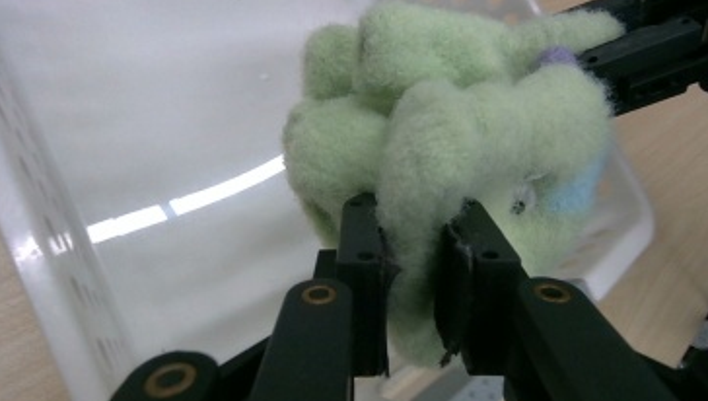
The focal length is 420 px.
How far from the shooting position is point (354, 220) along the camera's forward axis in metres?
0.086

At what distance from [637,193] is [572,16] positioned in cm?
9.4

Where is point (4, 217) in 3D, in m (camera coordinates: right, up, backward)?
(-0.070, -0.003, -0.088)

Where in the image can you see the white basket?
(32, 205)

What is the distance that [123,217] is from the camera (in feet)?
0.549

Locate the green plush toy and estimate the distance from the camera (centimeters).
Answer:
[450,117], 8.0 centimeters

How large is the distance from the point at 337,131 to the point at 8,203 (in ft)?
0.227

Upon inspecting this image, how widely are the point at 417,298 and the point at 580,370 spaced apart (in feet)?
0.138

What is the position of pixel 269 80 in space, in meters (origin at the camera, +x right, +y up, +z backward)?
(-0.043, 0.061, -0.215)

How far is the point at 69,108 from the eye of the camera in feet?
0.561

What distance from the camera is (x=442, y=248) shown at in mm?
87

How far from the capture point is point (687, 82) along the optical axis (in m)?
0.118

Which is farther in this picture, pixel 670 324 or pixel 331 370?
pixel 670 324

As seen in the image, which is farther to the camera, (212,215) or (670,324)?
(670,324)

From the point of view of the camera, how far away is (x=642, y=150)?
356 mm

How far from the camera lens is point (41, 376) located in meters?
0.142

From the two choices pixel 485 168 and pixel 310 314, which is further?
pixel 485 168

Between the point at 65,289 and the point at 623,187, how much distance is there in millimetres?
202

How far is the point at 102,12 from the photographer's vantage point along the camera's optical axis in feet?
0.620
